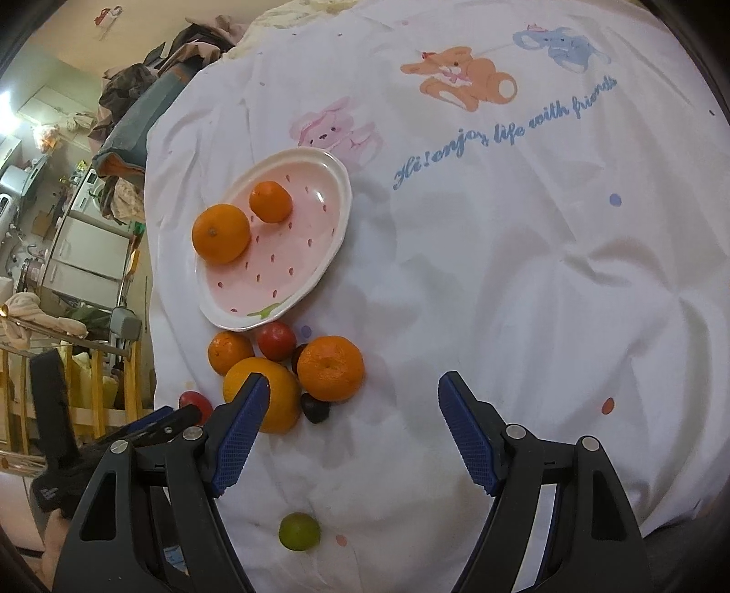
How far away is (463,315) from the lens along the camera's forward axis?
0.159 m

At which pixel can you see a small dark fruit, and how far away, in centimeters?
(315, 408), 18.9 centimeters

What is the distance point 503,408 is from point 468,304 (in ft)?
0.212

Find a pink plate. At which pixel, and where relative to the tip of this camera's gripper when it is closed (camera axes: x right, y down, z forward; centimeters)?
[335,244], offset (-1.6, -8.1, 8.0)

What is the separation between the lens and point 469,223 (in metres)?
0.169

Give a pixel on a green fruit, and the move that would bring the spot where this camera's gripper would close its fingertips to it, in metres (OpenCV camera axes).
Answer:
[299, 531], offset (-0.040, 0.127, 0.021)

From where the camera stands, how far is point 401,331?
0.593ft

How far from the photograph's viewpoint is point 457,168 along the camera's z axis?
18.1 centimetres

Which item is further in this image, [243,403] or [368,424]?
[368,424]

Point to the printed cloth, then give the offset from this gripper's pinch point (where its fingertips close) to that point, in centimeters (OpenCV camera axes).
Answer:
(547, 273), offset (12.2, -5.6, 1.9)

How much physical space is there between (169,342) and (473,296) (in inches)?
12.83

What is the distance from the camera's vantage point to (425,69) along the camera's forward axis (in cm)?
22.6

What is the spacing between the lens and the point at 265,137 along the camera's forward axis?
317mm

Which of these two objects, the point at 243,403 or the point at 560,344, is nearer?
the point at 243,403

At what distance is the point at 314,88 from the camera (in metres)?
0.313

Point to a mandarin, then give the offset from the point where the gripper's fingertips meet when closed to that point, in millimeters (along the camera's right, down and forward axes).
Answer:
(330,367), offset (-16, 4, 47)

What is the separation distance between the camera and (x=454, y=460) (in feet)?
0.437

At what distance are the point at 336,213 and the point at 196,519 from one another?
0.759 feet

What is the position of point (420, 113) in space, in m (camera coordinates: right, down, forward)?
(0.061, -0.175, 0.211)

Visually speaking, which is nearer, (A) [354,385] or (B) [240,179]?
(A) [354,385]

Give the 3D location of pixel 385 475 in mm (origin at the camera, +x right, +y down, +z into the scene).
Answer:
(20, 108, 153)

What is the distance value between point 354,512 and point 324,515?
0.095 ft
